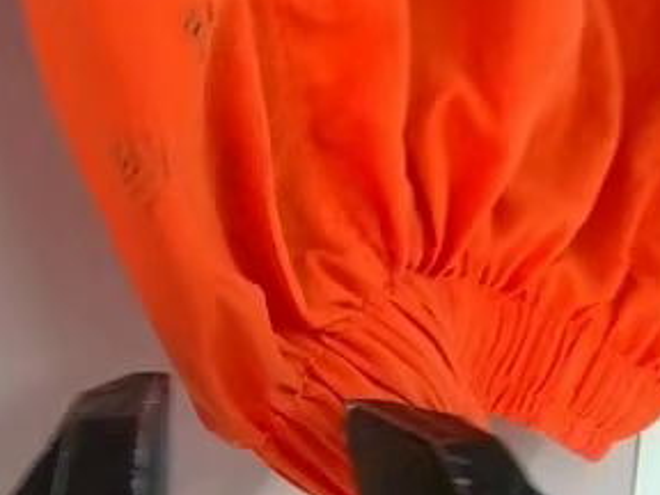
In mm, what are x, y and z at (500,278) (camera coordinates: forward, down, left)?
(161, 6, -29)

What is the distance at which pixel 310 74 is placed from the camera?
12.8 centimetres

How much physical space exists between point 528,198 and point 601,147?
0.080 ft

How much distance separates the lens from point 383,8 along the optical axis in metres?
0.132

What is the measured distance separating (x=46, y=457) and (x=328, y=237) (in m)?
0.062

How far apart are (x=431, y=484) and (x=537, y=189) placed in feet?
0.323

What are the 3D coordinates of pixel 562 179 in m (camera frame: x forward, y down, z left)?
(0.172, -0.012, -0.041)

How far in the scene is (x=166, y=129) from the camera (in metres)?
0.098

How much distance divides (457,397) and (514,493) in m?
0.066

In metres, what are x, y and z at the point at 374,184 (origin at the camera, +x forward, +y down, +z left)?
(0.130, -0.009, -0.006)

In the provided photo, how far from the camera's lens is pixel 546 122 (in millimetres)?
169

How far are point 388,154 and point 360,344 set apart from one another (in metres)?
0.027

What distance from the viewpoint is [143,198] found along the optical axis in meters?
0.096

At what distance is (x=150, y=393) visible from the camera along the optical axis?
0.081m

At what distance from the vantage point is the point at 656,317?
0.187 m

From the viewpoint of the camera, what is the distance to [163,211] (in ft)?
0.319

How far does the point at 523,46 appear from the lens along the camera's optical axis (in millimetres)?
150
